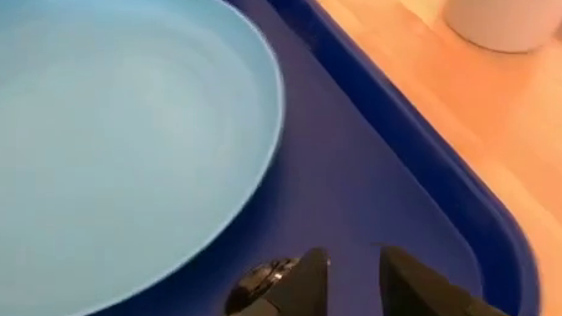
Is the separation between the plate at (102,87) and the tool tip below 60 centimetres? (yes/no)
Answer: yes
Give the straight-line distance between the tray at (369,185) and the tool tip. Measure in cm. Use a full sentence.
Answer: The gap from the gripper tips to the tray at (369,185) is around 13.9 centimetres.
